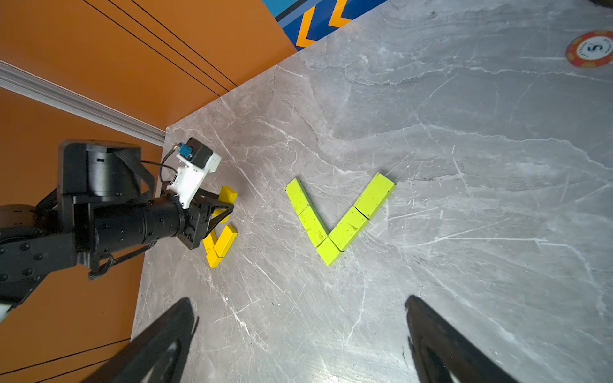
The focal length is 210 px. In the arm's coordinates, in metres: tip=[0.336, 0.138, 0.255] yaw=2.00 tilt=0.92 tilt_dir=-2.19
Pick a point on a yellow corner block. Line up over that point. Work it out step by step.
Yellow corner block: pixel (316, 229)
Going straight down, the gripper lands at: (399, 276)
Offset right in the picture ≈ -0.118 m
Offset up in the picture ≈ 0.064 m
Picture right, in the arm's axes = (cos(yaw), sin(yaw)) = (cos(2.00), sin(2.00)) = (-0.416, 0.909)
Picture up, in the arm's axes = (-sin(yaw), cos(yaw)) = (-0.909, -0.416)
Move = offset right · picture right + offset up · picture up = -0.118 · (-0.416, 0.909) + 0.064 · (-0.909, -0.416) = (-0.009, -0.134) m
Target = tip + move = (0.336, 0.138) + (-0.009, -0.134) = (0.327, 0.004) m
Distance to move = √((-0.009)² + (-0.134)²) = 0.134 m
Lined up before the move (within 0.02 m)? 0.134 ≥ 0.02, so no
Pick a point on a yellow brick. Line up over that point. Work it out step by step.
Yellow brick: pixel (298, 197)
Going straight down, the gripper lands at: (399, 276)
Offset right in the picture ≈ -0.152 m
Offset up in the picture ≈ 0.119 m
Picture right, in the arm's axes = (cos(yaw), sin(yaw)) = (cos(2.00), sin(2.00)) = (-0.416, 0.909)
Picture up, in the arm's axes = (-sin(yaw), cos(yaw)) = (-0.909, -0.416)
Move = offset right · picture right + offset up · picture up = -0.152 · (-0.416, 0.909) + 0.119 · (-0.909, -0.416) = (-0.045, -0.188) m
Target = tip + move = (0.336, 0.138) + (-0.045, -0.188) = (0.291, -0.050) m
Distance to move = √((-0.045)² + (-0.188)²) = 0.193 m
Lined up before the move (within 0.02 m)? 0.193 ≥ 0.02, so no
